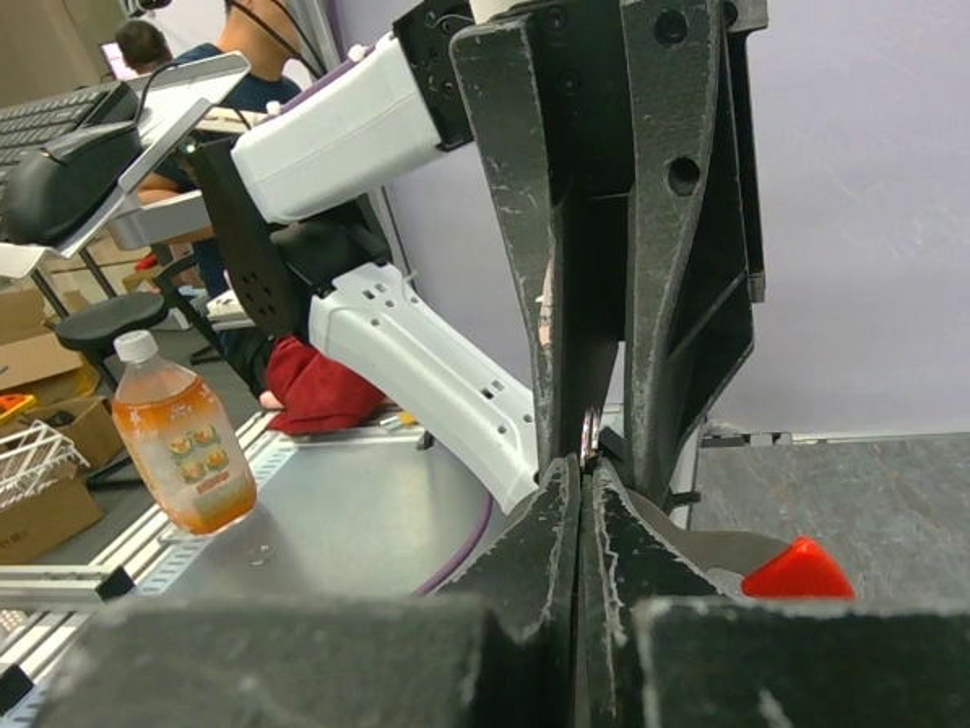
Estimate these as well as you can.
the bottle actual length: 20.0 centimeters
